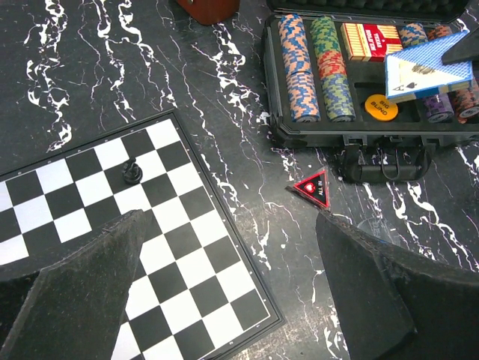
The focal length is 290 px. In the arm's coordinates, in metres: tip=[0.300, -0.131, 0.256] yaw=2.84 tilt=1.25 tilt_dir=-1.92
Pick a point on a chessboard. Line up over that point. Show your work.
Chessboard: at (200, 303)
Where the gripper would land: (206, 262)
Error right in the image ~ -0.005 m
Error up in the image ~ -0.045 m
Image right, in the arm's axes = (cos(yaw), sin(yaw)) = (cos(2.84), sin(2.84)) = (-0.955, 0.297)
Image up, in the arm's axes = (-sin(yaw), cos(yaw)) = (-0.297, -0.955)
Move = error right * image right + error up * image up = -0.005 * (-0.955, 0.297) + (-0.045) * (-0.297, -0.955) = (0.018, 0.041) m
New position = tip + move = (0.300, -0.131) + (0.018, 0.041) = (0.318, -0.090) m
Distance to move = sqrt(0.018**2 + 0.041**2) = 0.045 m
Lined up before moving (within 0.02 m)? 0.045 >= 0.02, so no
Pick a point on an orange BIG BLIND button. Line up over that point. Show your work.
Orange BIG BLIND button: at (382, 109)
Where the gripper would land: (206, 262)
Error right in the image ~ 0.252 m
Error up in the image ~ 0.223 m
Image right, in the arm's axes = (cos(yaw), sin(yaw)) = (cos(2.84), sin(2.84)) = (-0.955, 0.297)
Image up, in the arm's axes = (-sin(yaw), cos(yaw)) = (-0.297, -0.955)
Move = error right * image right + error up * image up = 0.252 * (-0.955, 0.297) + 0.223 * (-0.297, -0.955) = (-0.307, -0.138) m
New position = tip + move = (0.300, -0.131) + (-0.307, -0.138) = (-0.007, -0.269) m
Distance to move = sqrt((-0.307)**2 + (-0.138)**2) = 0.337 m
Lined up before moving (within 0.02 m)? 0.337 >= 0.02, so no
